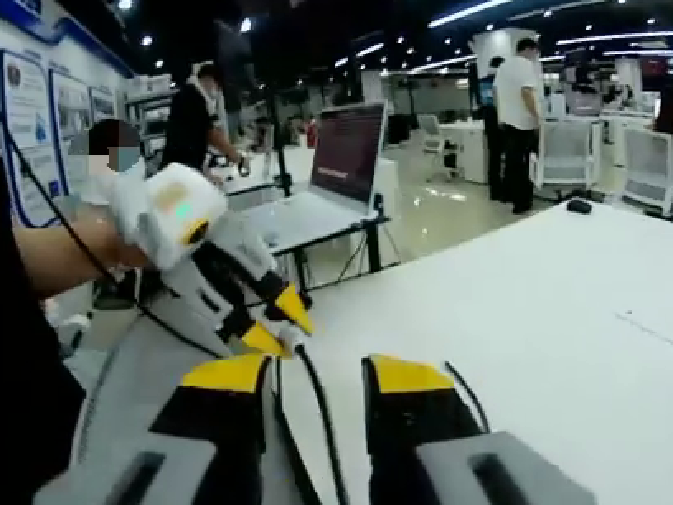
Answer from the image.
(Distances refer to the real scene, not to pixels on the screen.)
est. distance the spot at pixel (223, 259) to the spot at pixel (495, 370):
0.428 m
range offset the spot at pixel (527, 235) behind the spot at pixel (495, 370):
0.441 m
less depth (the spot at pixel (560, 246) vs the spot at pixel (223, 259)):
the spot at pixel (223, 259)
